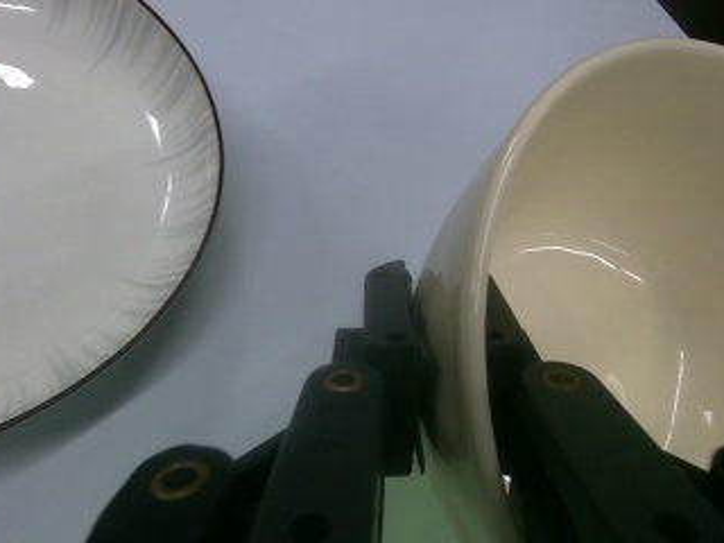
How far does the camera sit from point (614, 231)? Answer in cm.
13.2 cm
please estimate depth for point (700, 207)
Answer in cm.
11.5 cm
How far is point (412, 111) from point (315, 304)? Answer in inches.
4.4 in
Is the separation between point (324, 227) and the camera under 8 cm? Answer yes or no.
no
